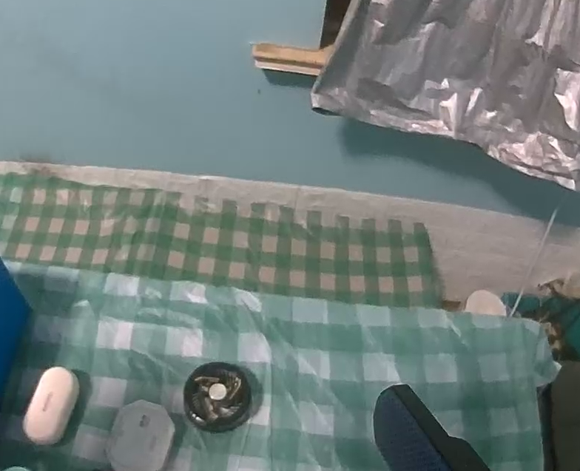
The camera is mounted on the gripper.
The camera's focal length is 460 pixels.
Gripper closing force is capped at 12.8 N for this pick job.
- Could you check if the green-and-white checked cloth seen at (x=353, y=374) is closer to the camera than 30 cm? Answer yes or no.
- No.
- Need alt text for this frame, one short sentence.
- A few small objects sit on a green checked cover near a blue wall.
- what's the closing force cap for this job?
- 12.8 N
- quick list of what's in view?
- checked cloths, white oval case, grey octagonal case, round black dish, silver sheet, blue wall, wooden ledge
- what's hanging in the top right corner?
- a crinkled silver sheet
